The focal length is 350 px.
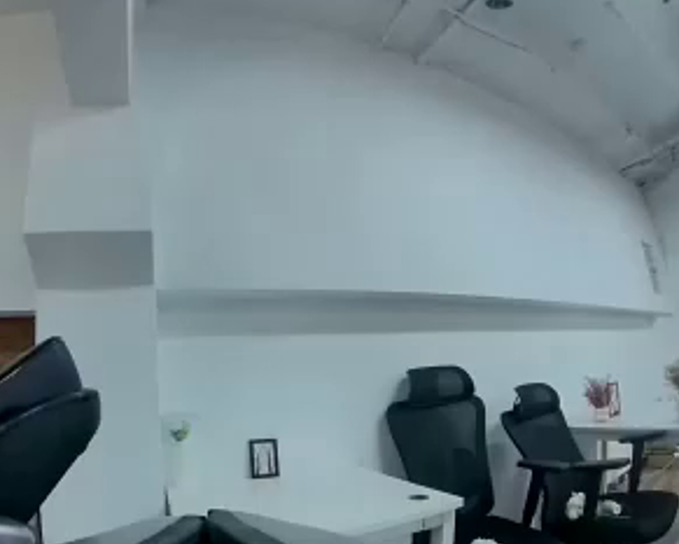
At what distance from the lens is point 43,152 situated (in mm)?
857

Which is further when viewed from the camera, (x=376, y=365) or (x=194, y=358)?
(x=376, y=365)

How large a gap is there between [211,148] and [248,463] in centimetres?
126.1

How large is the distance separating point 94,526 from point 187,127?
1.526 metres

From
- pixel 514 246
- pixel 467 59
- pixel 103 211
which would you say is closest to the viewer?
pixel 103 211

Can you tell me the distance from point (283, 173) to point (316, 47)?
3.037 ft

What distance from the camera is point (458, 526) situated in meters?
1.347

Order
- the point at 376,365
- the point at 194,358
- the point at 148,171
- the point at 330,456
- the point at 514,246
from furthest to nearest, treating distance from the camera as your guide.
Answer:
the point at 514,246 → the point at 376,365 → the point at 330,456 → the point at 194,358 → the point at 148,171

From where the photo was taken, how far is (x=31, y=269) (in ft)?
2.917

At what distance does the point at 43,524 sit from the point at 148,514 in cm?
34.5

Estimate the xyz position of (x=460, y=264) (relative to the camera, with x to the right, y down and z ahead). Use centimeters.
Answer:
(59.3, -4.2, 180.9)

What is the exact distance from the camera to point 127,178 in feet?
3.167

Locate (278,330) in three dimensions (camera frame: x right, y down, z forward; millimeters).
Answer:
(-238, 233, 1406)

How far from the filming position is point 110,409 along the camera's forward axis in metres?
0.849

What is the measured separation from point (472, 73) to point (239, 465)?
2824 millimetres

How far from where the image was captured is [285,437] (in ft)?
4.207

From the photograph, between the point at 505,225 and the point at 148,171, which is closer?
the point at 148,171

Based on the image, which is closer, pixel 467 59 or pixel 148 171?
pixel 148 171

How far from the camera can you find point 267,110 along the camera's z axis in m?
1.549

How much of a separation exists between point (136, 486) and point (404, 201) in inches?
64.01

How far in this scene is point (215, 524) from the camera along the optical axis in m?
0.080

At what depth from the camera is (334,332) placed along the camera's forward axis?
5.018 ft

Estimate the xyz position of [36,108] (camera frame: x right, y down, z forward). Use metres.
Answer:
(-1.154, -0.750, 1.058)
